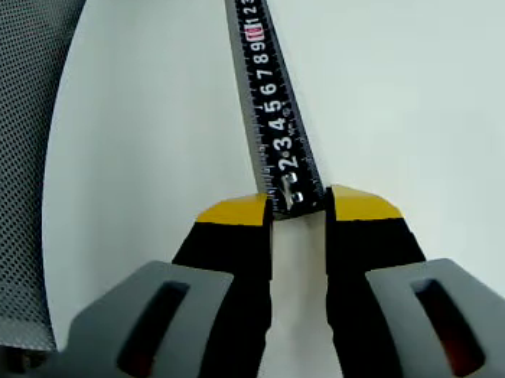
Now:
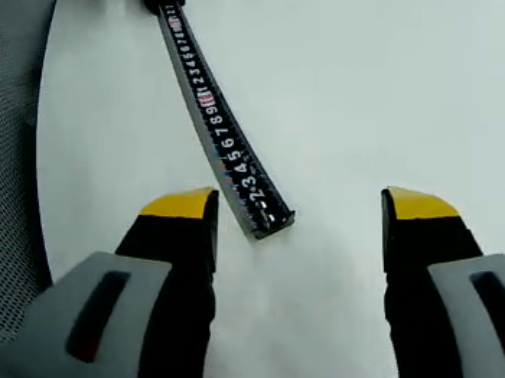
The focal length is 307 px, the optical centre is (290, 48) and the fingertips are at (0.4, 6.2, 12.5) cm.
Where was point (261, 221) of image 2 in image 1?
[284, 200]
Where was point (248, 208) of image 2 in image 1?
[273, 179]
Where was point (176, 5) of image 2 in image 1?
out of view
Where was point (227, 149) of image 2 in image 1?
[265, 97]
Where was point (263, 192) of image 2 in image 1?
[297, 161]
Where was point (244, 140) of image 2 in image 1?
[289, 89]
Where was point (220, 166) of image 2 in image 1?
[251, 117]
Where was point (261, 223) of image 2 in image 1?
[283, 202]
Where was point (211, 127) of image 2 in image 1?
[252, 67]
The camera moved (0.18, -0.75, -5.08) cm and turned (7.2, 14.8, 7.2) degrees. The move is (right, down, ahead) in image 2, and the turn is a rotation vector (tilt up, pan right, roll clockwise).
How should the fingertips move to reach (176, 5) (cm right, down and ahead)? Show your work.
Match in image 1: out of view, so can't triangulate
Depth by eye ≈ 28.9 cm
Right of the camera ≈ -11.3 cm
Down from the camera ≈ -4.4 cm
From the fingertips = (right, down, depth) − fingertips = (-11.3, -4.4, 28.9) − (0.4, 6.2, 12.5) = (-11.7, -10.6, 16.4) cm
Between the fingers? no
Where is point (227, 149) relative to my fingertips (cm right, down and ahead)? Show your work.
Match in image 1: (265, 97)
Lens distortion: too large to triangulate
Depth by eye ≈ 18.0 cm
Right of the camera ≈ -3.9 cm
Down from the camera ≈ 6.2 cm
From the fingertips = (right, down, depth) − fingertips = (-3.9, 6.2, 18.0) − (0.4, 6.2, 12.5) = (-4.3, 0.0, 5.5) cm
Between the fingers? no
